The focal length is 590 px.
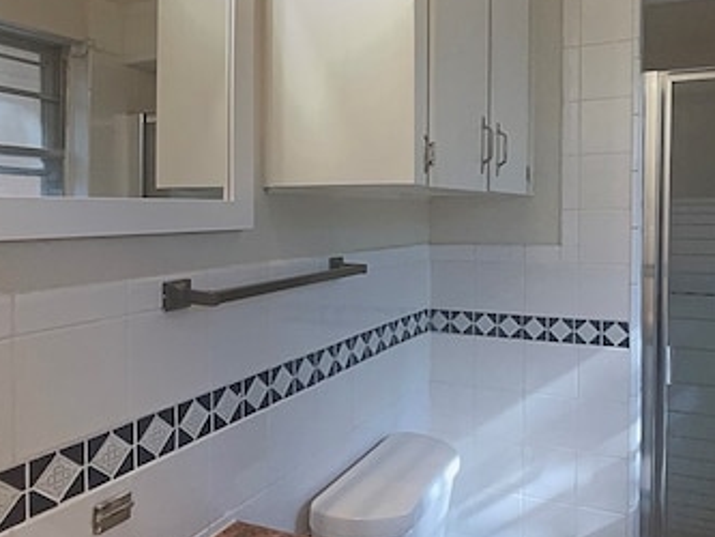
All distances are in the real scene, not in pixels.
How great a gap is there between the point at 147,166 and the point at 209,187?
12 centimetres

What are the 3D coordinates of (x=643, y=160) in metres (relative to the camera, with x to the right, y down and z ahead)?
(0.86, -0.32, 1.66)

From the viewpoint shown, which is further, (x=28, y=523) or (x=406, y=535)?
(x=406, y=535)

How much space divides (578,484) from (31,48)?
171 centimetres

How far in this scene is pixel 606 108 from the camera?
1.66 meters

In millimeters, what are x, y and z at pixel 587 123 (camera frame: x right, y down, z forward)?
(691, -431, 1684)

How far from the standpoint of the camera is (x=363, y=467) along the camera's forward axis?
1.45 m

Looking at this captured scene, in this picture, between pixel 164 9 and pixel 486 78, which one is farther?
pixel 486 78

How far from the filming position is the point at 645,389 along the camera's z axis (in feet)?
5.56

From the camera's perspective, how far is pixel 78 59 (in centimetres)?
88

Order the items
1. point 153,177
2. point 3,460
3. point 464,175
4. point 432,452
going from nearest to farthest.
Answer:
point 3,460, point 153,177, point 464,175, point 432,452

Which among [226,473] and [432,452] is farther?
[432,452]

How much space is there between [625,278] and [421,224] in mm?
646

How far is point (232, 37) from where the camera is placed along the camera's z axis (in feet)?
3.55

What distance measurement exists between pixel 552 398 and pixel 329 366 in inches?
30.8

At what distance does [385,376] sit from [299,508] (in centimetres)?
47

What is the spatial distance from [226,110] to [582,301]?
3.82 feet

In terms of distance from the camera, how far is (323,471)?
137cm

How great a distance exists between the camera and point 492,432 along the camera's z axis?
186 centimetres

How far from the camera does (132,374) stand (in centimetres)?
93

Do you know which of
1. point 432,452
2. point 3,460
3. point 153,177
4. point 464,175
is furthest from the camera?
point 432,452

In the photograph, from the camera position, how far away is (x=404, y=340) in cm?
178

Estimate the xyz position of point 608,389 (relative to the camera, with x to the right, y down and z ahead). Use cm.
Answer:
(76, 36, 167)
